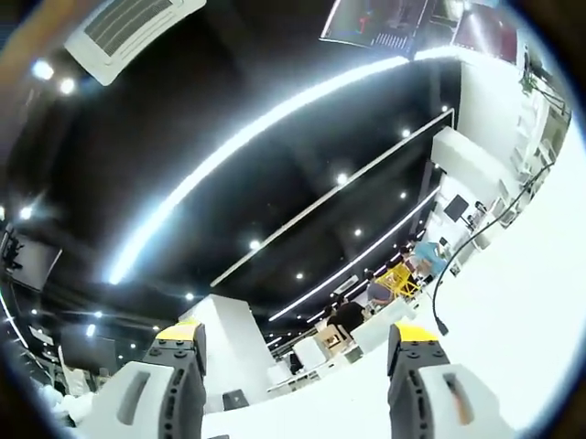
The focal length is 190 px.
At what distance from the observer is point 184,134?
1610 millimetres

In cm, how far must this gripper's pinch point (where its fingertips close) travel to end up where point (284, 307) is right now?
554.4

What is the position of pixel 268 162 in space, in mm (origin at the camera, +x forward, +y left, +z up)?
(2398, 352, 930)

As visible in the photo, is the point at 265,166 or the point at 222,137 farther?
the point at 265,166

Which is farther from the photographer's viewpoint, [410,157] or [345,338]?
[410,157]

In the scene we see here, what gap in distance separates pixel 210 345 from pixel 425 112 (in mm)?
5825

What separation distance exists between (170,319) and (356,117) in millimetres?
5156

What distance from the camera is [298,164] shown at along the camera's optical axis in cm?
263.7

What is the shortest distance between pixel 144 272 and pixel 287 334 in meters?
4.619

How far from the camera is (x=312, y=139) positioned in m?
2.434

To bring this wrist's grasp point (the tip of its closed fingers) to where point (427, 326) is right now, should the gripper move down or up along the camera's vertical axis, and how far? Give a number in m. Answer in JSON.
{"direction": "down", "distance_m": 0.245}

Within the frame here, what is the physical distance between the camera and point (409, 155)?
345.3cm

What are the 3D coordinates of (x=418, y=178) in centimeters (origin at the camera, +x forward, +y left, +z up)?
(416.9, -321.2, 142.6)

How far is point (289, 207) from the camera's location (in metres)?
3.110

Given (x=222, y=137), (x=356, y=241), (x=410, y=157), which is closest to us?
(x=222, y=137)

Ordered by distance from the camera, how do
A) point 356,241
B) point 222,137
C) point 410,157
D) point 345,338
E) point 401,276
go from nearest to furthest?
point 222,137 < point 401,276 < point 345,338 < point 410,157 < point 356,241

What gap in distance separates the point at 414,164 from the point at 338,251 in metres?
2.857

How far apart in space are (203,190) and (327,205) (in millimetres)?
2081

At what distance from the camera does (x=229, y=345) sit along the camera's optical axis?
235.3 cm

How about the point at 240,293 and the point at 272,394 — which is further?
the point at 240,293

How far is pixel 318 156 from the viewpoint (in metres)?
2.684

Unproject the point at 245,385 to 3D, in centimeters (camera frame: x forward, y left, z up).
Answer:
(198.4, 68.3, -209.0)

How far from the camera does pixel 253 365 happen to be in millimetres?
2427

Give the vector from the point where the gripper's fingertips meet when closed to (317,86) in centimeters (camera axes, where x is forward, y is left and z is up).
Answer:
(127.6, -18.8, 141.7)

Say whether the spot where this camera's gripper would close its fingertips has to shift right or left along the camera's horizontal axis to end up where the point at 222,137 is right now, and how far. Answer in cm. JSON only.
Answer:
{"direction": "left", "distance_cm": 82.4}

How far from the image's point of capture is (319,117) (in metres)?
2.216

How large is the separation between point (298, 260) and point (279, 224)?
1104 mm
